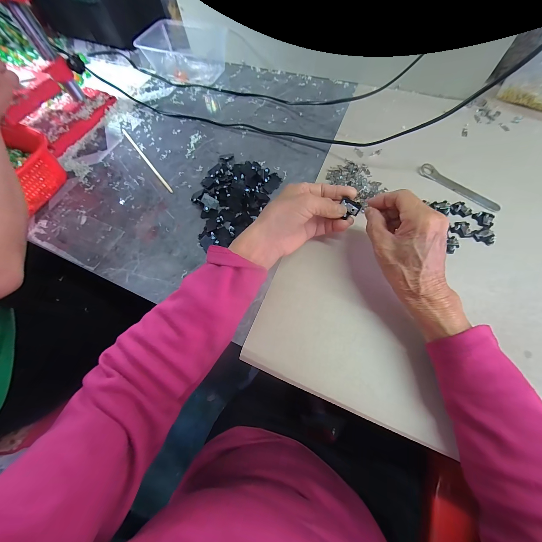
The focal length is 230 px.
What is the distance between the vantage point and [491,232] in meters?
0.299

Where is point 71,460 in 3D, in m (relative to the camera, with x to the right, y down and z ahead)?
(-0.137, 0.131, 0.159)

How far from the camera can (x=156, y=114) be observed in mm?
447

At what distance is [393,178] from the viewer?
350 millimetres

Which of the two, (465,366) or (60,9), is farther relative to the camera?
(60,9)

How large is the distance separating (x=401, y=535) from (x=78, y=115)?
87.6cm

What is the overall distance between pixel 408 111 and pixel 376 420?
0.481 m

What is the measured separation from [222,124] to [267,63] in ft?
0.634

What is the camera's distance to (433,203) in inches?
12.81

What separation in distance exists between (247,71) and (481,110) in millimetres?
451

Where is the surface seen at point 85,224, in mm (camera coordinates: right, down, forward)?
(-279, -71, 347)

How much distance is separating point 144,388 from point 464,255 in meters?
0.395

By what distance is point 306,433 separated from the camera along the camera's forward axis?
0.429 meters

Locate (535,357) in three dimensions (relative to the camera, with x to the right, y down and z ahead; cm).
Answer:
(27.4, 9.0, 23.9)

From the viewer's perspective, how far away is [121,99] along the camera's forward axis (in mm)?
460

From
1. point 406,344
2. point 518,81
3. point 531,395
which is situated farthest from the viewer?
point 518,81

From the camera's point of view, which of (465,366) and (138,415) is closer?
(465,366)

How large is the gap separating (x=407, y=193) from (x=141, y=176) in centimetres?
38.9

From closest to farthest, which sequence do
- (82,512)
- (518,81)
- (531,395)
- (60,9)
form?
(82,512) → (531,395) → (518,81) → (60,9)

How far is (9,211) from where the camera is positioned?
9.71 inches

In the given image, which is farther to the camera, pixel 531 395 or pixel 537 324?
pixel 537 324

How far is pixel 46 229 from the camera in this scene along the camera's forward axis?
1.132ft

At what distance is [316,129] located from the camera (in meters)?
0.410
